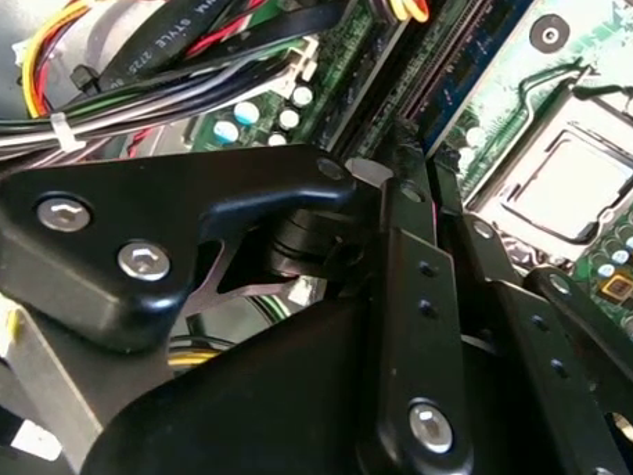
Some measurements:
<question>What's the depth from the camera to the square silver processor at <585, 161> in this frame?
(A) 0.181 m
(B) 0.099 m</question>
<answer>A</answer>
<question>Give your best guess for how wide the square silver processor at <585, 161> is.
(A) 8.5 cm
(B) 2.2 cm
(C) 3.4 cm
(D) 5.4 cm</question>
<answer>D</answer>
